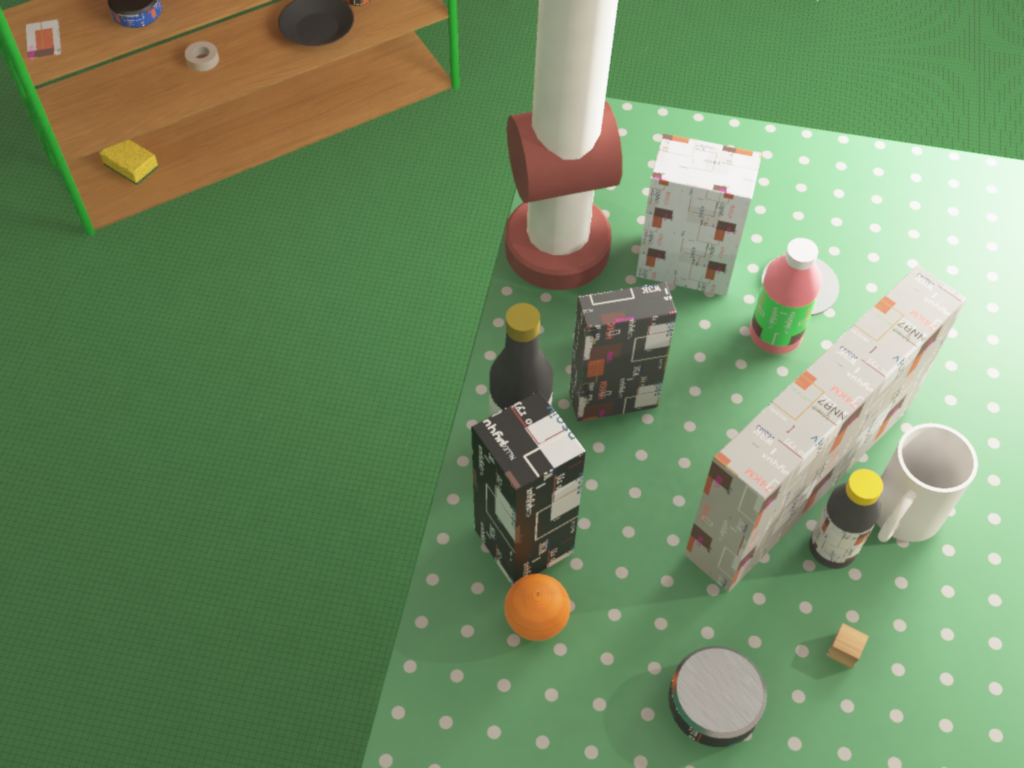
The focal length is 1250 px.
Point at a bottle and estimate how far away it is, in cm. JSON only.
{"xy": [847, 520], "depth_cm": 113.6}
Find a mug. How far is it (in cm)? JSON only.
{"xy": [931, 466], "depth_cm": 123.3}
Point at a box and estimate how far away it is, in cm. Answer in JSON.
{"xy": [696, 213], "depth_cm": 129.3}
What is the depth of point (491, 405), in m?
1.193
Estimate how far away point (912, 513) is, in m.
1.186
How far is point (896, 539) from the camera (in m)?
1.232
